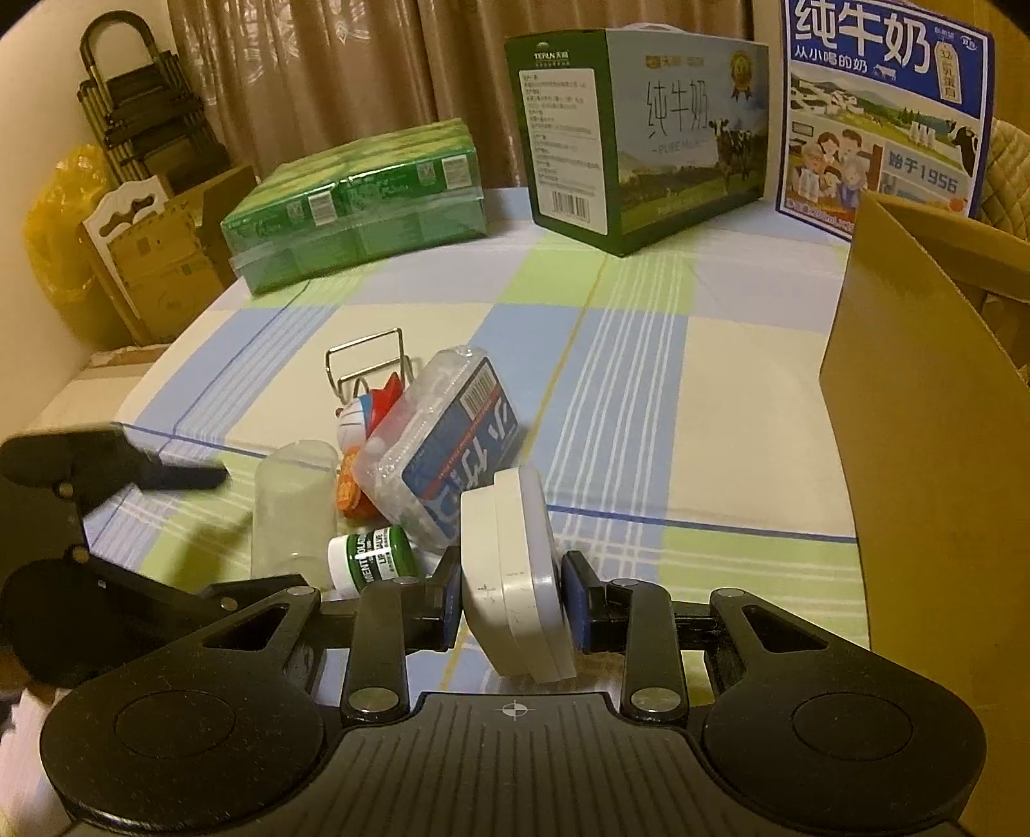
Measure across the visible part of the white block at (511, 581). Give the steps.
True size ≈ 6.3 cm
Opposite edges: (494, 477), (528, 679)
Size in pixels = √((528 - 494)² + (679 - 477)²) = 205 px
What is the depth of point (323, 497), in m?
0.255
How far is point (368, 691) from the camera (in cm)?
5.9
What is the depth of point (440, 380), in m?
0.219
